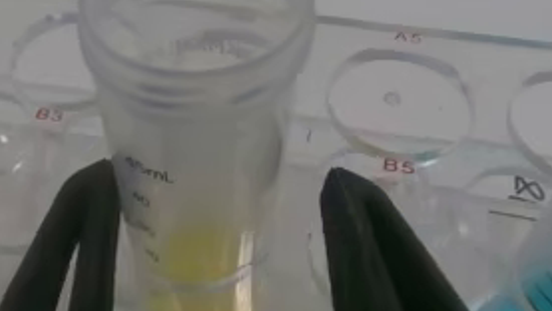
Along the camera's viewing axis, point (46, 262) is 10 centimeters out.
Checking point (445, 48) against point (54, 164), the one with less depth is point (54, 164).
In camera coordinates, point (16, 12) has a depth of 26 centimeters.
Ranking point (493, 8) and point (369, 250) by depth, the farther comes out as point (493, 8).
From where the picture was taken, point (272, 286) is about 19 centimeters away.
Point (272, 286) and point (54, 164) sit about 9 centimeters from each other.
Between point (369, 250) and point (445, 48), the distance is 17 centimeters.
